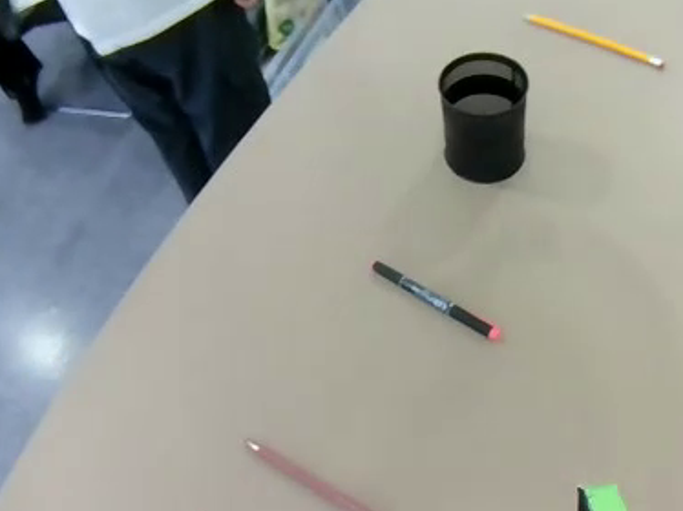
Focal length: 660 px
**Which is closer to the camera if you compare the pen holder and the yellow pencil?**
The pen holder.

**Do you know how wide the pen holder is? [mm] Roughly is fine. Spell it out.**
Seventy-three millimetres.

